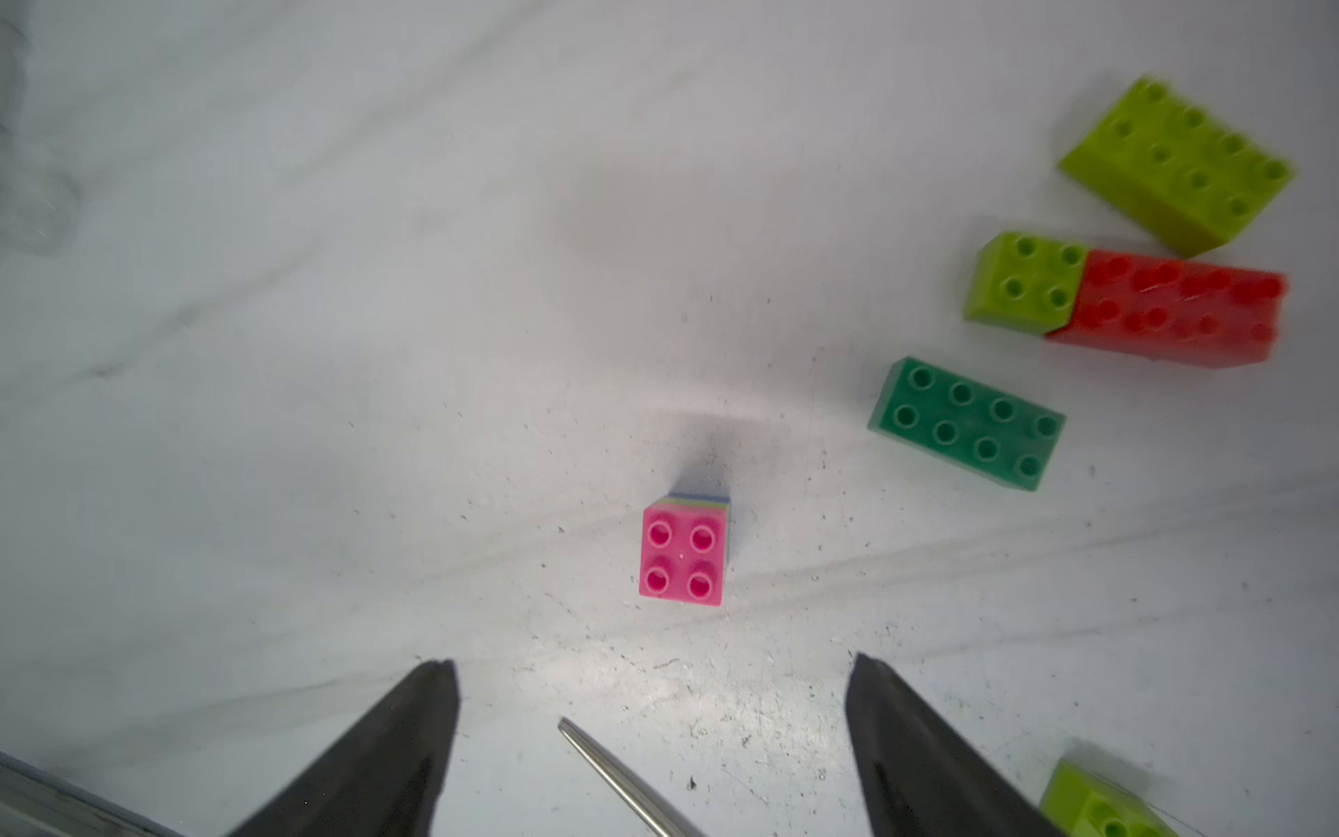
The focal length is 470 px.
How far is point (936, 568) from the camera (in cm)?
21.4
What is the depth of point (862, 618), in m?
0.219
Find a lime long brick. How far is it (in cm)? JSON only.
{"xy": [1178, 169], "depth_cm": 18.5}
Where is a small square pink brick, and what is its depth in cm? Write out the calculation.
Position in the image: (685, 533)
Opposite edges: (679, 600), (687, 505)
Span in pixels = √((687 - 679)² + (600 - 505)²) = 95 px
True span ≈ 3.5 cm
Distance from the camera = focal length · true span / span in pixels = 470 · 3.5 / 95 = 17.3 cm
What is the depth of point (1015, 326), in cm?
20.3
